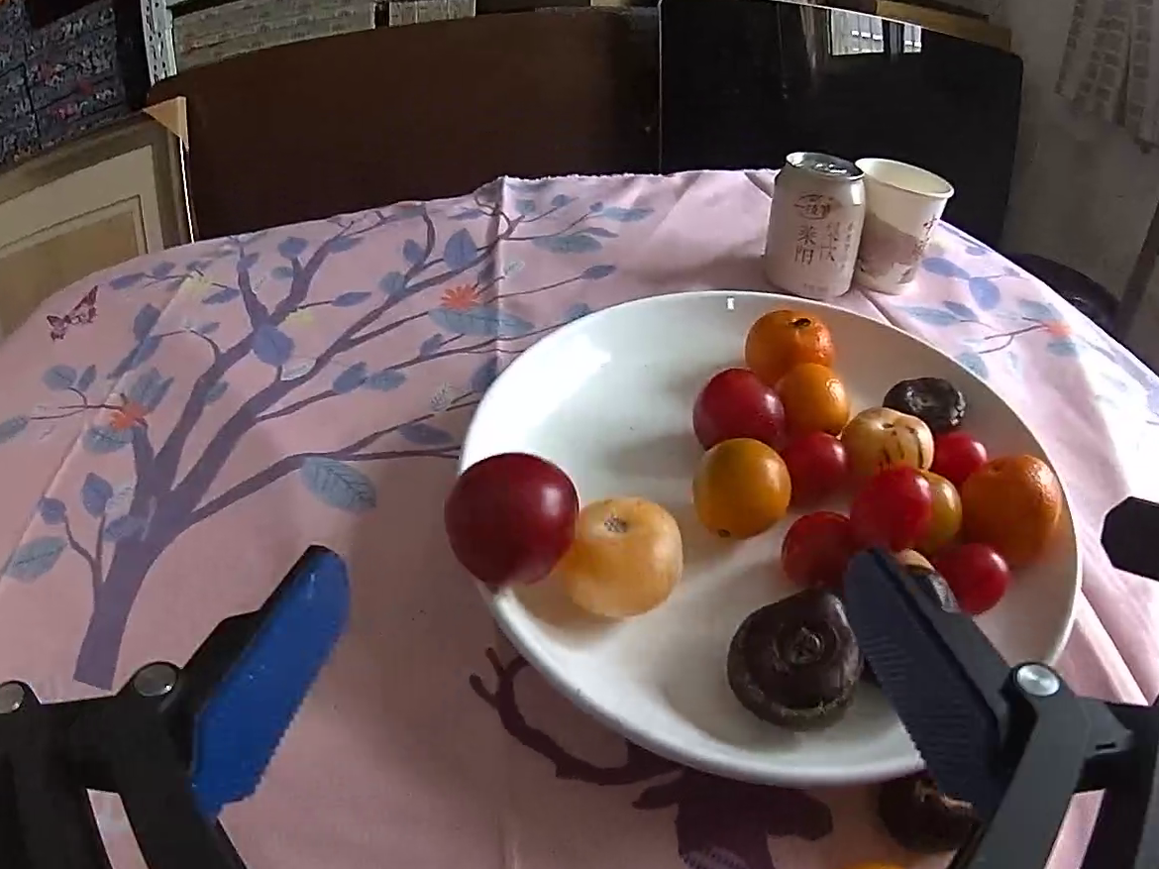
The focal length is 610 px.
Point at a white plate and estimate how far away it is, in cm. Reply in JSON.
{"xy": [604, 383], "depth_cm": 29.0}
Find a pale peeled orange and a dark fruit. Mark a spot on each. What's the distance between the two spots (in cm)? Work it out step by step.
Pale peeled orange: pixel (620, 558), depth ≈ 18.3 cm
Dark fruit: pixel (920, 811), depth ≈ 12.7 cm
Difference across the image ≈ 11.3 cm
Depth difference = 18.3 − 12.7 = 5.6 cm
Straight-line distance = √(difference across the image² + depth difference²) = √(11.3² + 5.6²) = 12.6 cm
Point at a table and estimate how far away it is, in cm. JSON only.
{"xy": [207, 424], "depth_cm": 27.8}
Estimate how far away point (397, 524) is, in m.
0.24
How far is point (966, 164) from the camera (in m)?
1.18
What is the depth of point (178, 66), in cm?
81.3
